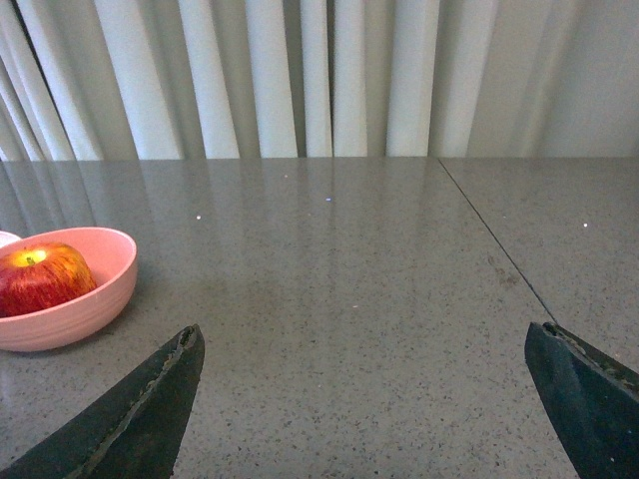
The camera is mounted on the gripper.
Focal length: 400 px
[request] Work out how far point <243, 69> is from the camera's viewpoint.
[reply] 65.8 centimetres
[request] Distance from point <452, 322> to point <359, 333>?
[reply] 8.0 centimetres
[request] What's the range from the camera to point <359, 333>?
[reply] 32.6 centimetres
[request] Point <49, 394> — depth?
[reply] 27.8 centimetres
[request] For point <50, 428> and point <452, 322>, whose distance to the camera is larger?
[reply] point <452, 322>
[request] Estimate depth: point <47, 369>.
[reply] 29.7 centimetres
